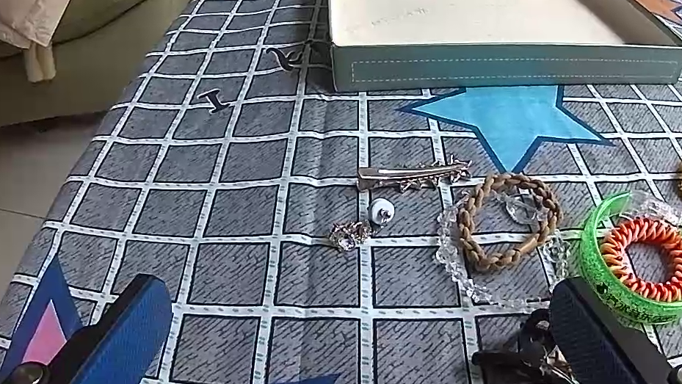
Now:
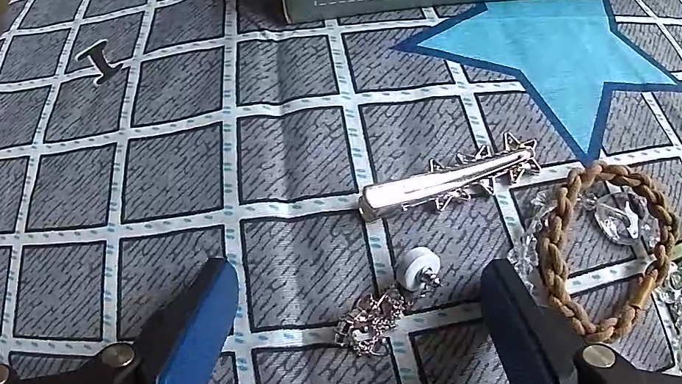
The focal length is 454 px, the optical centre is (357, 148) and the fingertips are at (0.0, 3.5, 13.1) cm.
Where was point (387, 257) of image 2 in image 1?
[367, 209]
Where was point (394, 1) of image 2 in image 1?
[403, 83]
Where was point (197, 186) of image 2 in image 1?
[268, 167]
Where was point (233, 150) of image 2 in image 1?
[292, 152]
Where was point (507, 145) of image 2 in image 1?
[452, 162]
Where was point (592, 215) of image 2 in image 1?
[503, 205]
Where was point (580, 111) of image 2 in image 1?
[512, 151]
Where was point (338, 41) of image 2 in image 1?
[364, 104]
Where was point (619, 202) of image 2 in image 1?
[524, 200]
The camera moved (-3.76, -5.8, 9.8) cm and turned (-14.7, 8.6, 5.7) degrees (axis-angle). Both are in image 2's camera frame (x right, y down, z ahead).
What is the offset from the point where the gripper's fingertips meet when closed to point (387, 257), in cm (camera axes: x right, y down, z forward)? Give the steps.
In image 1: (367, 209)
Lens distortion: small
With the camera's turn undone = (367, 209) rotated by (14.7, -8.6, -5.7) degrees = (299, 94)
Parallax in y = 94 - 257 = -163 px
Pixels from centre = 94 - 148 = -54 px
Depth = (focal length * move down - pixels from centre * move ahead) / parallax = (454 * (-5.8) - (-54) * 9.8) / (-163) = (-2633.2 - (-529.2)) / (-163) = -2104 / (-163) = 12.9 cm
Right of the camera = (x - centre x) * depth / focal length = (387 - 357) * 12.9 / 454 = 0.9 cm
Down from the camera = (y - centre y) * depth / focal length = (257 - 148) * 12.9 / 454 = 3.1 cm
Offset = (right, down, depth) - fingertips = (0.9, 3.1, 12.9) - (0.0, 3.5, 13.1) = (0.9, -0.4, -0.2) cm
Between the fingers? yes
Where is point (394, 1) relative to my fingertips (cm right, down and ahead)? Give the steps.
In image 1: (403, 83)
Lens distortion: small
With the camera's turn undone = (403, 83) rotated by (14.7, -8.6, -5.7) degrees = (322, -44)
Parallax in x = 322 - 394 = -72 px
Pixels from centre = 322 - 357 = -35 px
Depth = (focal length * move right - pixels from centre * move ahead) / parallax = (454 * (-3.76) - (-35) * 9.8) / (-72) = (-1707.04 - (-343)) / (-72) = -1364.04 / (-72) = 18.9 cm
Right of the camera ≈ 1.6 cm
Down from the camera ≈ -6.4 cm
Offset = (right, down, depth) - fingertips = (1.6, -6.4, 18.9) - (0.0, 3.5, 13.1) = (1.6, -9.9, 5.8) cm
Between the fingers? no
